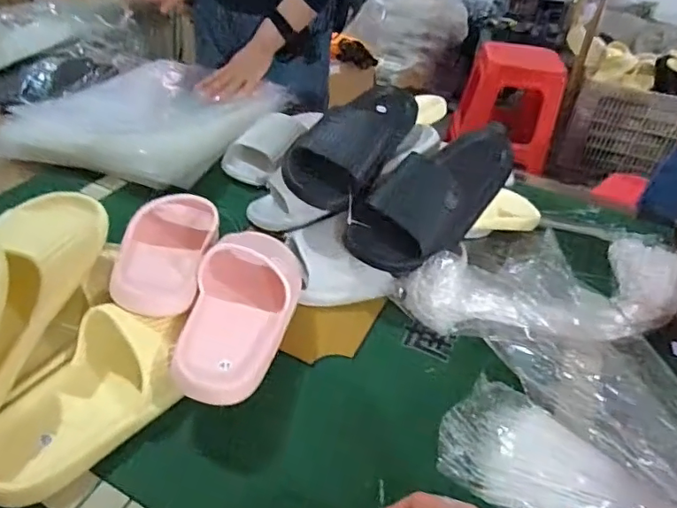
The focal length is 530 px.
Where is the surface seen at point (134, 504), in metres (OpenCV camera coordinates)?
(-0.164, 0.202, 0.414)

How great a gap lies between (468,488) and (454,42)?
2550 mm

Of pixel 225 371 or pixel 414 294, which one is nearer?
pixel 225 371

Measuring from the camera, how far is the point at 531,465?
466mm

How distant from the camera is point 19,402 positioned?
0.438m

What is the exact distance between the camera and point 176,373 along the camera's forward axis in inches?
17.54

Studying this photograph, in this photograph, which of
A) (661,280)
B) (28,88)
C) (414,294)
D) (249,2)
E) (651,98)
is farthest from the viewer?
(651,98)

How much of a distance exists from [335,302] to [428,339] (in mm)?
114

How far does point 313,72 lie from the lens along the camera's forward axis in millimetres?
1095

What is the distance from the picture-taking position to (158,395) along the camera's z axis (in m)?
0.464

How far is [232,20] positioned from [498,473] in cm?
98.6

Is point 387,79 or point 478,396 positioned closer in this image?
point 478,396

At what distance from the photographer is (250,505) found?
0.428 meters

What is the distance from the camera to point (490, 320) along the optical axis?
23.15 inches

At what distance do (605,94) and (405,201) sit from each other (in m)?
2.008

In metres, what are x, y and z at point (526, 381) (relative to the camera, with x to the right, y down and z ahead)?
(0.183, 0.126, 0.539)

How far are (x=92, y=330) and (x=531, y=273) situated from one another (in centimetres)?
44.2

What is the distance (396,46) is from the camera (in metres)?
2.486

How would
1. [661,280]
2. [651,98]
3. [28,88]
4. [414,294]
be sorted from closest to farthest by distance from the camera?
1. [414,294]
2. [661,280]
3. [28,88]
4. [651,98]

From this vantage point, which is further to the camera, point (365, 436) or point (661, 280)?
point (661, 280)

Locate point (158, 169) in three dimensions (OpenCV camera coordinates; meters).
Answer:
(-0.275, -0.129, 0.789)

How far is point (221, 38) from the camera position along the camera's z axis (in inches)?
43.76

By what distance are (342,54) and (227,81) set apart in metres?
1.345
